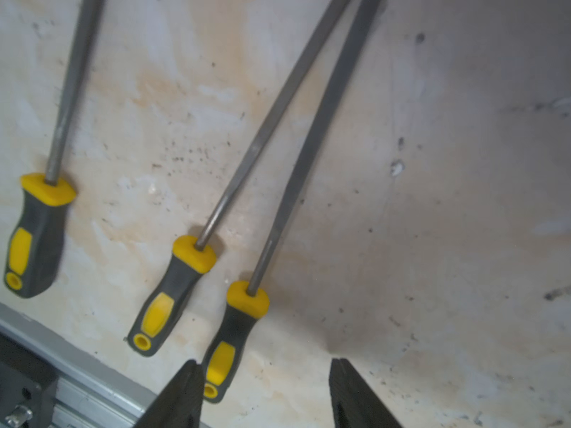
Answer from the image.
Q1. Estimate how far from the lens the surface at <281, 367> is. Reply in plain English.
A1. Looks like 11.0cm.

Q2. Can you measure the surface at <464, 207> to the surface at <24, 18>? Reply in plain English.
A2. About 16.1cm, straight-line.

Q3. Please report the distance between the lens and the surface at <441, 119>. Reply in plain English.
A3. 7.2cm from the camera.

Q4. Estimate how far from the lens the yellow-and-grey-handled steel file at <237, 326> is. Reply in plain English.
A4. The depth is 9.4cm.

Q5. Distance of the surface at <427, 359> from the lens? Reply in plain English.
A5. It's 9.7cm away.

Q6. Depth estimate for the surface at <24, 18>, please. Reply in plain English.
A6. 8.1cm.

